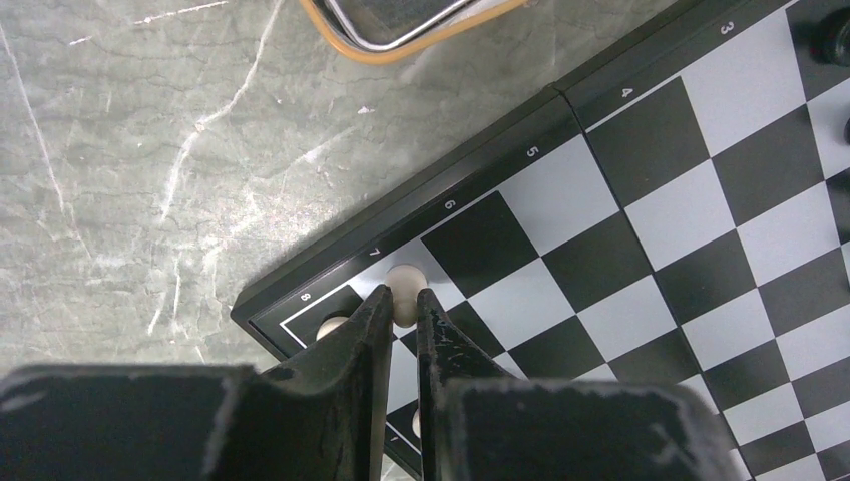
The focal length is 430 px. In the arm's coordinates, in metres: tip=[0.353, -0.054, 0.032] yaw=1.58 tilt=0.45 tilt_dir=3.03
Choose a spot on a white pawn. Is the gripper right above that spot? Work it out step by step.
White pawn: at (405, 281)
Going straight down, the gripper lands at: (405, 280)
Offset right in the image ≈ 0.000 m
Offset up in the image ≈ 0.002 m
Image right, in the arm's axes = (cos(yaw), sin(yaw)) = (cos(1.58), sin(1.58)) = (-0.009, 1.000)
Image up, in the arm's axes = (-sin(yaw), cos(yaw)) = (-1.000, -0.009)
Move = offset right × image right + offset up × image up = 0.000 × (-0.009, 1.000) + 0.002 × (-1.000, -0.009) = (-0.002, 0.000) m
Target = tip + move = (0.353, -0.054) + (-0.002, 0.000) = (0.351, -0.054) m
Distance to move = √((-0.002)² + 0.000²) = 0.002 m
Lined up (within 0.02 m)? 0.002 < 0.02, so yes
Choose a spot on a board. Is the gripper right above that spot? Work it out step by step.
Board: at (623, 232)
Going straight down, the gripper lands at: (405, 280)
Offset right in the image ≈ 0.078 m
Offset up in the image ≈ 0.018 m
Image right, in the arm's axes = (cos(yaw), sin(yaw)) = (cos(1.58), sin(1.58)) = (-0.009, 1.000)
Image up, in the arm's axes = (-sin(yaw), cos(yaw)) = (-1.000, -0.009)
Move = offset right × image right + offset up × image up = 0.078 × (-0.009, 1.000) + 0.018 × (-1.000, -0.009) = (-0.019, 0.078) m
Target = tip + move = (0.353, -0.054) + (-0.019, 0.078) = (0.334, 0.024) m
Distance to move = √((-0.019)² + 0.078²) = 0.080 m
Lined up (within 0.02 m)? 0.080 ≥ 0.02, so no
